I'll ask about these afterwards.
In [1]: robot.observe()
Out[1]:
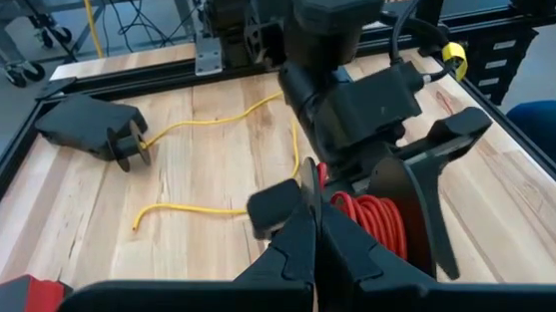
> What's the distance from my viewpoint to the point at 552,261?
31.7 centimetres
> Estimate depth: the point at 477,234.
34.6 centimetres
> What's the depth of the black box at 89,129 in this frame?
49.0 centimetres
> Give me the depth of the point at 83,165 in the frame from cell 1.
49.2 centimetres
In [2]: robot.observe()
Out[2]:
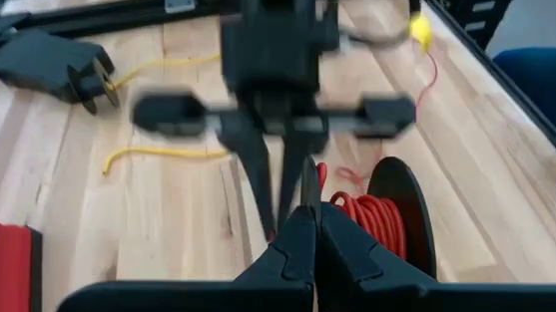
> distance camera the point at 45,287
30.7 centimetres
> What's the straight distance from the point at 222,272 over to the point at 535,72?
62.3 centimetres
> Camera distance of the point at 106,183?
37.5 centimetres
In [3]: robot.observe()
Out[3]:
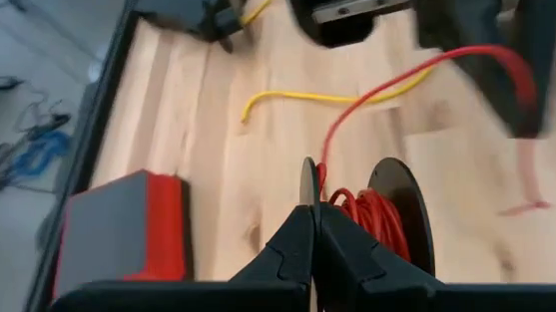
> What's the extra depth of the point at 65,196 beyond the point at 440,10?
22.5 centimetres
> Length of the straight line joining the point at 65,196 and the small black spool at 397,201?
38.5 centimetres
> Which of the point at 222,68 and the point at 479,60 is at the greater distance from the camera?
the point at 222,68
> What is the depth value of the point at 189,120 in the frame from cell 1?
53.8 centimetres
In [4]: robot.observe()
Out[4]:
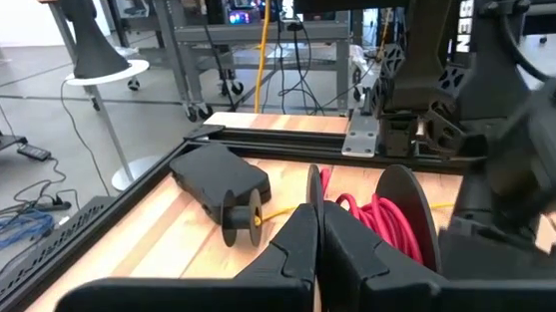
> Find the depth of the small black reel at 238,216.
37.2 centimetres
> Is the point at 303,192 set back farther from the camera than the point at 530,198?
yes
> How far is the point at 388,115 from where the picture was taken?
45.5 centimetres
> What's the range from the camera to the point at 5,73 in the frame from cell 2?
46.2 centimetres
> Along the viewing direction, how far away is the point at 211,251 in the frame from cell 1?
36.9 centimetres
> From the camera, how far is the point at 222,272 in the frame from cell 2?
30.5 centimetres
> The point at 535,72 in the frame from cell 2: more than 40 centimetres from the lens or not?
yes
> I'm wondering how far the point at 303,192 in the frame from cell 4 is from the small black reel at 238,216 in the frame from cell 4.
12.4 centimetres
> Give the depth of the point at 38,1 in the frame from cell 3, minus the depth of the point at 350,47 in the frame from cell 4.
62.9 centimetres
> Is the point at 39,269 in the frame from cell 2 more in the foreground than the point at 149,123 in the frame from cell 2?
no
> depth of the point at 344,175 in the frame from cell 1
22.7 centimetres
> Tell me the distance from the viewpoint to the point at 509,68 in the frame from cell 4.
24.3 centimetres
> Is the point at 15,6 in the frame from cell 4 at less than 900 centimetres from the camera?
yes
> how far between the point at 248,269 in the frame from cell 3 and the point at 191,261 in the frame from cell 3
25.4 centimetres
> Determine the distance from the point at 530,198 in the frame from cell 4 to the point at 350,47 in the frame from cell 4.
196.8 centimetres
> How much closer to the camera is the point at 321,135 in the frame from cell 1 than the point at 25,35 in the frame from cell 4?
451.5 centimetres
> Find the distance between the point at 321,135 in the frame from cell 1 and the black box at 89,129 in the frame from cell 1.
41.0 centimetres
